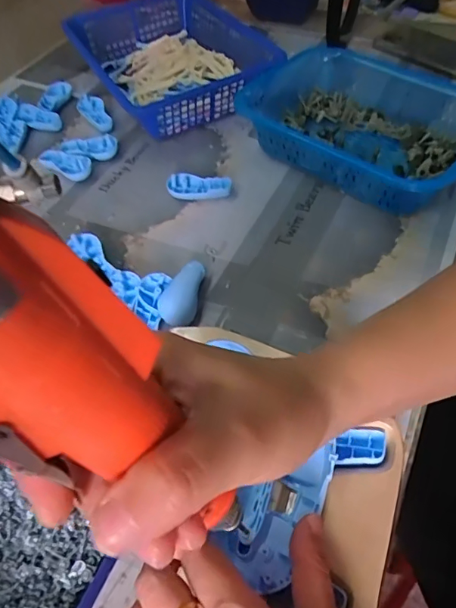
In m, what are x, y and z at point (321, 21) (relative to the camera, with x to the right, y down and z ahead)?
(0.147, -0.442, 0.731)

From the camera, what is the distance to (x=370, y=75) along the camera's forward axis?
0.55 m

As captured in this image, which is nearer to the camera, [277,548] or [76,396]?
[76,396]

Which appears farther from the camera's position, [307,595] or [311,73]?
[311,73]

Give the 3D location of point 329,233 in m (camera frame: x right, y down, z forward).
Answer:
(0.100, -0.070, 0.463)

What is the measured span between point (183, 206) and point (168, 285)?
12.3 centimetres

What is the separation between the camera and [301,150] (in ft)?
1.62

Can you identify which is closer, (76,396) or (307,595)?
(76,396)

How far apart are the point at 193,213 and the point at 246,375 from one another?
351mm

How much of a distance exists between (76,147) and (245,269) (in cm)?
27.5

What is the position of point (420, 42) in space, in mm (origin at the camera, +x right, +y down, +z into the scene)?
(276, -374, 665)

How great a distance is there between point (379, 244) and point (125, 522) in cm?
38.5

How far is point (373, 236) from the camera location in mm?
461

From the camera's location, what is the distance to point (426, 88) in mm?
518

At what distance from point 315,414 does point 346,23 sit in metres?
0.80

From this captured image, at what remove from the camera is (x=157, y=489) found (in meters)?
0.13

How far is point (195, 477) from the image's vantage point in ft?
0.44

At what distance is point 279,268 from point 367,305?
8.7 cm

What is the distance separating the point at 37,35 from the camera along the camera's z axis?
0.97 metres

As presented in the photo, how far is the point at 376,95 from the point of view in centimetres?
57.8

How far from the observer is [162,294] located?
0.42 m

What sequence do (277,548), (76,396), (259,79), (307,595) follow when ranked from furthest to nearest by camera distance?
(259,79) > (277,548) > (307,595) > (76,396)

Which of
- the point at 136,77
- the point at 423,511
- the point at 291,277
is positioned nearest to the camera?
the point at 291,277
